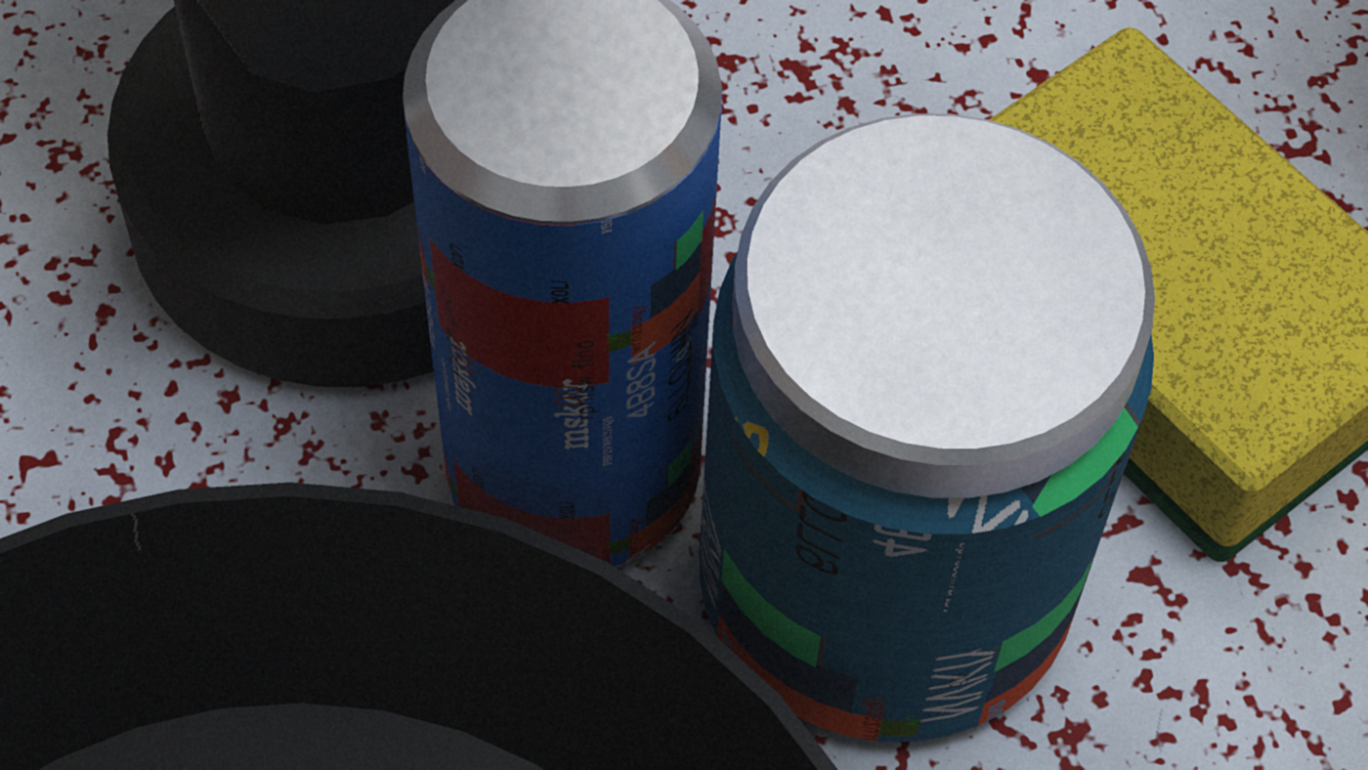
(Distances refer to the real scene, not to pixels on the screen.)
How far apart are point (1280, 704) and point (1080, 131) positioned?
126 millimetres

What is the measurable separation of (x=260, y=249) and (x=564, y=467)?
87 mm

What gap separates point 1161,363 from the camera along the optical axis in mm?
522

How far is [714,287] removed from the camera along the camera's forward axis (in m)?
0.568

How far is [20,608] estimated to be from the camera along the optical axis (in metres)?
0.487

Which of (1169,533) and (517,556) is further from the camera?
(1169,533)

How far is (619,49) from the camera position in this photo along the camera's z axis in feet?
1.418

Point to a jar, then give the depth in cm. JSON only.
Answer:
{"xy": [919, 420], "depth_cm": 42.1}

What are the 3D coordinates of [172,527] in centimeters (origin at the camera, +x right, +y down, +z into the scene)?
(-9.6, 2.7, 48.9)

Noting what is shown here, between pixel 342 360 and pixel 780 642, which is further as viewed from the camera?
pixel 342 360

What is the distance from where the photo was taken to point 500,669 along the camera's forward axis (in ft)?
1.637

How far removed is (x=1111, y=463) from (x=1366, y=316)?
0.373ft

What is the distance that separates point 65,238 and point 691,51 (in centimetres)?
19.6

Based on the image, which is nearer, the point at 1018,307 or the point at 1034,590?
the point at 1018,307

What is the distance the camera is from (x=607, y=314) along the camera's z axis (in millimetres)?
445

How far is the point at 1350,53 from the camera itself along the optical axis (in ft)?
1.987

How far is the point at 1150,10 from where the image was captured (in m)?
0.611

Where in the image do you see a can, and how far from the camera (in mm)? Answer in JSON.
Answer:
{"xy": [568, 259], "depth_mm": 428}

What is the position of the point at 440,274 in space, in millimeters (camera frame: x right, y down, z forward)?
(-42, -19, 452)
